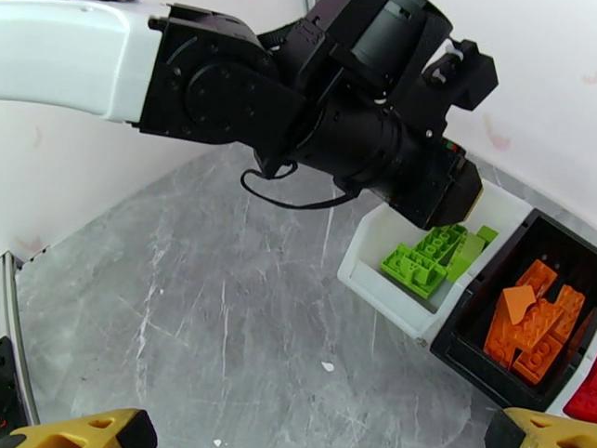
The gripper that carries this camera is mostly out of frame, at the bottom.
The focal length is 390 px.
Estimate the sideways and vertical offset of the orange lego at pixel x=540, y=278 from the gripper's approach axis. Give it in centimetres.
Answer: 23.7 centimetres right, 11.4 centimetres down
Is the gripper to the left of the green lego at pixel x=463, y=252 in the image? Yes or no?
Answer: yes
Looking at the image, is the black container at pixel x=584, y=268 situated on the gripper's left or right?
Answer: right
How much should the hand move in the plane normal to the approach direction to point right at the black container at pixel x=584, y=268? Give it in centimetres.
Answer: 27.5 centimetres right, 8.8 centimetres down
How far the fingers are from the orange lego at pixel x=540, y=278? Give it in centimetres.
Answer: 36.2 centimetres
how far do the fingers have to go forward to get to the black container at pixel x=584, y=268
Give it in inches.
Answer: 8.8 inches
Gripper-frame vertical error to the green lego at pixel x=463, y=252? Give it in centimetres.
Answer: 8.8 centimetres down
